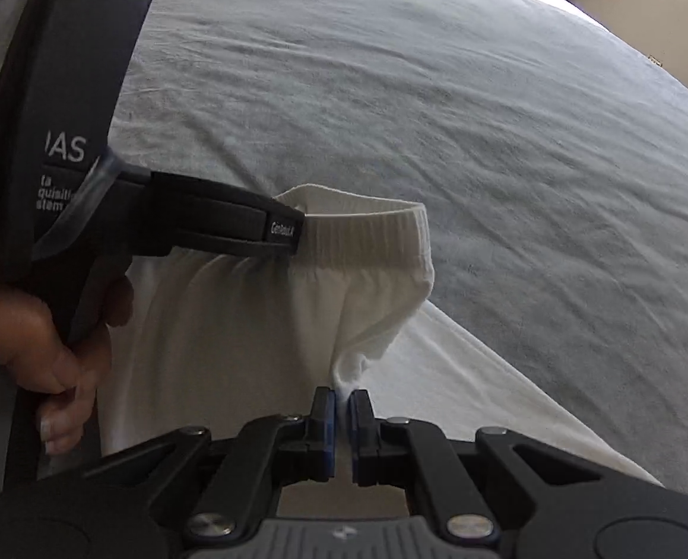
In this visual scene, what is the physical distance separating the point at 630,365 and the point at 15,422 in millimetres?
316

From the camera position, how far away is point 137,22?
88 mm

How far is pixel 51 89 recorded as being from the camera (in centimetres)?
7.3

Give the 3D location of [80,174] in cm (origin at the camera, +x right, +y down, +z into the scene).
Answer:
(-6.3, -2.6, 9.1)

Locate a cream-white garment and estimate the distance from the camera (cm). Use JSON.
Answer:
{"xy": [241, 324], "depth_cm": 17.9}

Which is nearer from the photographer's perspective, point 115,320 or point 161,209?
point 161,209

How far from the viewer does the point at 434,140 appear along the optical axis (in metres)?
0.34

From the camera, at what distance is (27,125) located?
0.07 m

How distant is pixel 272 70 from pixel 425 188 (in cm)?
19.2

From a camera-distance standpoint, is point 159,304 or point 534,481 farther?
point 159,304

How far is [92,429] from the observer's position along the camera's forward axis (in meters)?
0.15

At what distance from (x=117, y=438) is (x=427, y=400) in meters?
0.13

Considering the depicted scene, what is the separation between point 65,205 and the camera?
0.293 ft

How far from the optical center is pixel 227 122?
30.4 cm

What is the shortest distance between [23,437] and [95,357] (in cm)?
3.8

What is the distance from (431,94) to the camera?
39.6 cm

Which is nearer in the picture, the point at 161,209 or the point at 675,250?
the point at 161,209

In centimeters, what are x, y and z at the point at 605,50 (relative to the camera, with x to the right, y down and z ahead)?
(62.4, -55.2, 81.6)
